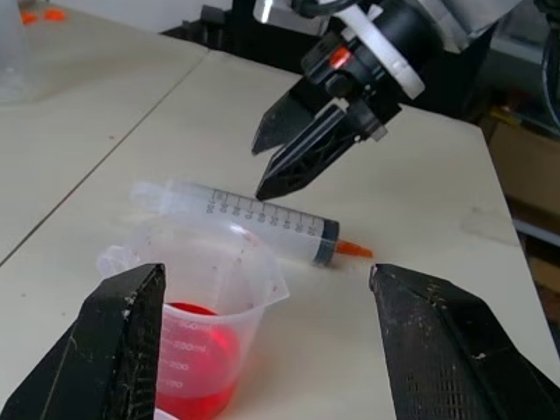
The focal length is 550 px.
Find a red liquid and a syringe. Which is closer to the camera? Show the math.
Red liquid: at (212, 364), depth ≈ 26.7 cm
Syringe: at (296, 235), depth ≈ 40.8 cm
Depths: 26.7 < 40.8
Closer: red liquid
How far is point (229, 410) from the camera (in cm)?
30.2
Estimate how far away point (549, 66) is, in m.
0.320
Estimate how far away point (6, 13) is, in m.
0.511
